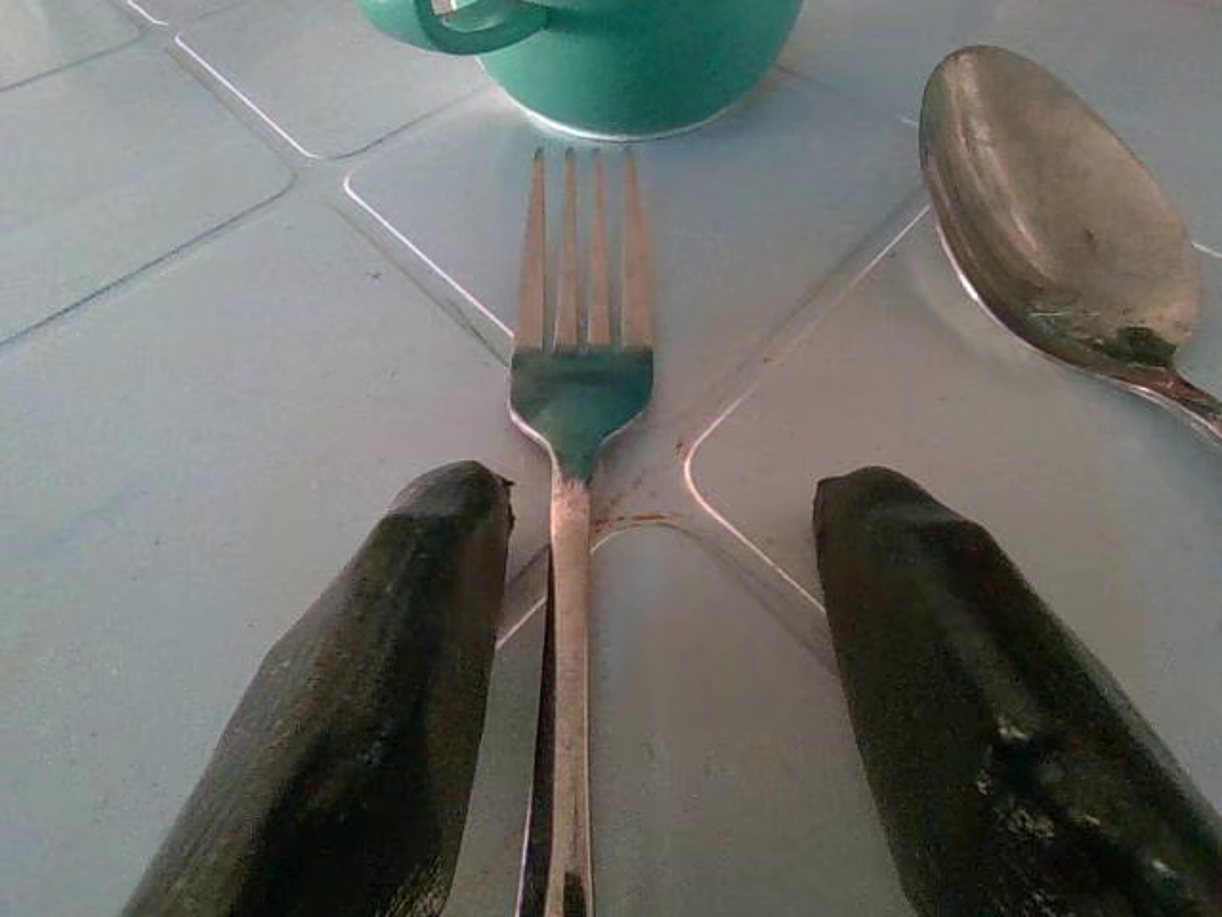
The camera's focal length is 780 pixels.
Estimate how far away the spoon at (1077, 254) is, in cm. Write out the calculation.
Real span ≈ 3.3 cm
Edge pixels: (1007, 325), (1154, 178)
Apparent span = √((1154 − 1007)² + (325 − 178)²) = 208 px
Depth = focal length × real span / apparent span = 780 × 3.3 / 208 = 12.4 cm
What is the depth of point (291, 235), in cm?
15.7
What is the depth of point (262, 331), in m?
0.139
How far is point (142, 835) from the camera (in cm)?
8.6
